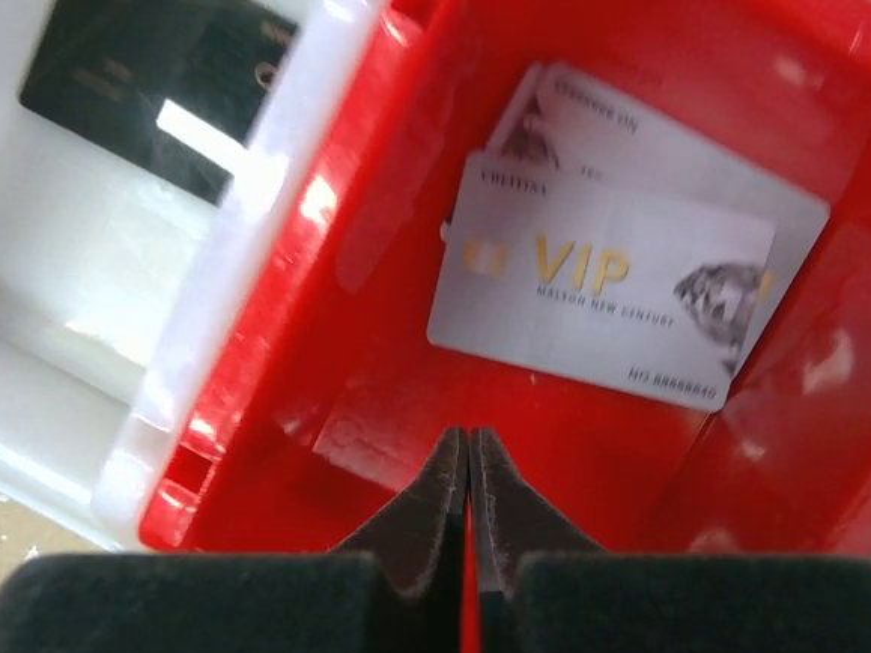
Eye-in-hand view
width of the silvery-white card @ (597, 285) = 5.4 cm
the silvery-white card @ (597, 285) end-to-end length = 8.9 cm
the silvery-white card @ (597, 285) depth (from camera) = 18.7 cm
